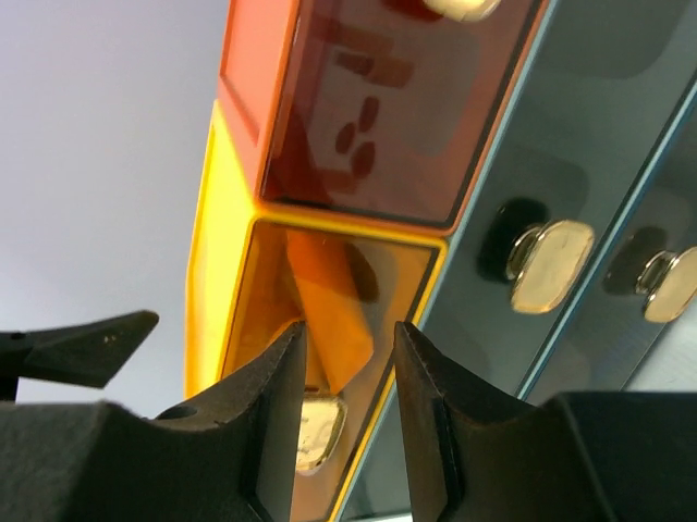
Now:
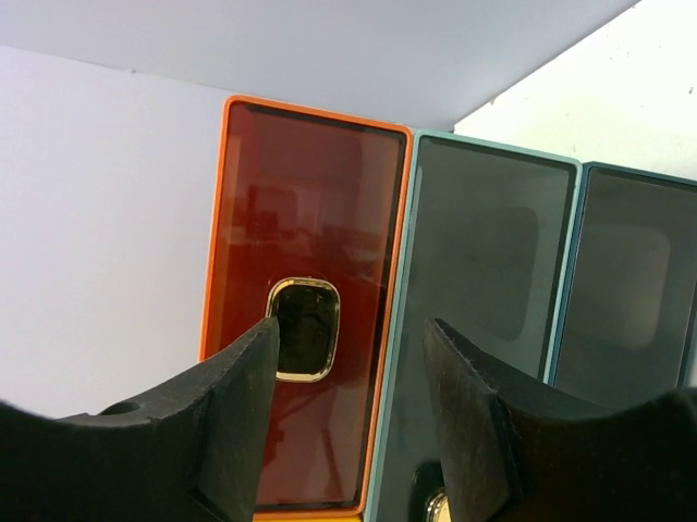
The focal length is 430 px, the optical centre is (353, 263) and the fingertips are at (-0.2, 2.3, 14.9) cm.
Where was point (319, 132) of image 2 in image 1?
out of view
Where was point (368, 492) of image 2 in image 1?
[463, 215]
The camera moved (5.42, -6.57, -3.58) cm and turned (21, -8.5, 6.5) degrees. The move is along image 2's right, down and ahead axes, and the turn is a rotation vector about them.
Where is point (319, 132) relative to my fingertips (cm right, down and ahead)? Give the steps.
In image 1: out of view, so can't triangulate
Depth ≈ 15.2 cm
Right of the camera = (x - centre x) * depth / focal length = (319 - 353) * 15.2 / 430 = -1.2 cm
Down from the camera = (y - centre y) * depth / focal length = (132 - 263) * 15.2 / 430 = -4.6 cm
From the fingertips = (right, down, depth) - fingertips = (-1.2, -4.6, 15.2) - (-0.2, 2.3, 14.9) = (-1.0, -6.9, 0.3) cm
If I closed now, would that point be between the fingertips? no
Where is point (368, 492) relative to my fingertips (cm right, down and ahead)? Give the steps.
In image 1: (463, 215)
Lens distortion: small
Without the rotation = (463, 215) rotated by (-21, 8.5, -6.5) degrees = (541, 360)
Shift in x = 541 - 368 = 173 px
Pixels from centre = 541 - 353 = 188 px
Depth = (focal length * move right - pixels from centre * move ahead) / shift = (430 * 5.42 - 188 * (-3.58)) / 173 = (2330.6 - (-673.04)) / 173 = 3003.64 / 173 = 17.4 cm
Right of the camera = (x - centre x) * depth / focal length = (368 - 353) * 17.4 / 430 = 0.6 cm
Down from the camera = (y - centre y) * depth / focal length = (492 - 263) * 17.4 / 430 = 9.3 cm
From the fingertips = (right, down, depth) - fingertips = (0.6, 9.3, 17.4) - (-0.2, 2.3, 14.9) = (0.8, 7.0, 2.5) cm
If I closed now, would that point be between the fingertips? no
